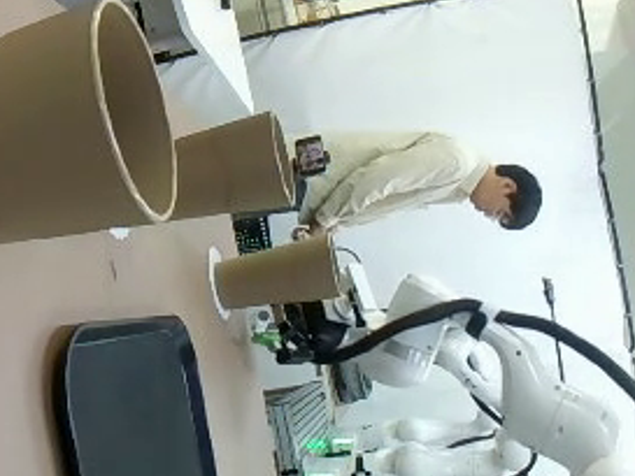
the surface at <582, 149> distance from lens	374 centimetres
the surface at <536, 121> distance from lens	373 centimetres
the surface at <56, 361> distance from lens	55 centimetres
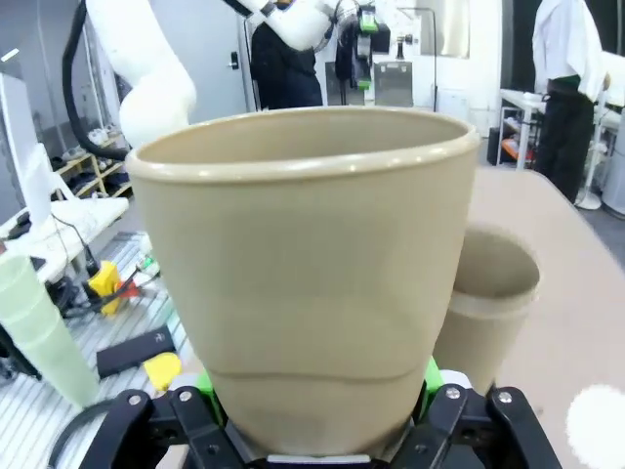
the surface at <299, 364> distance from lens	7 centimetres
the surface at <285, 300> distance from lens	6 centimetres
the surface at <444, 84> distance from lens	343 centimetres
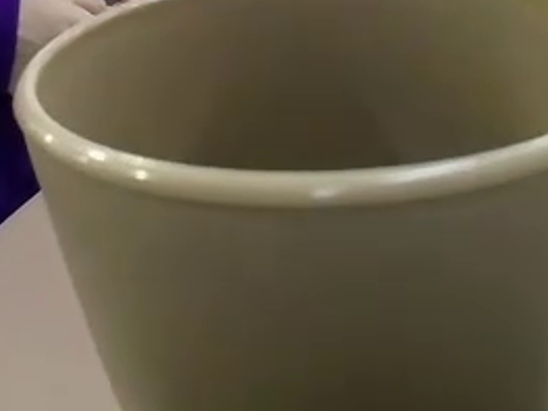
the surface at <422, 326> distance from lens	7 centimetres
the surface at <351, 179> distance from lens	6 centimetres
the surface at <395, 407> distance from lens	7 centimetres
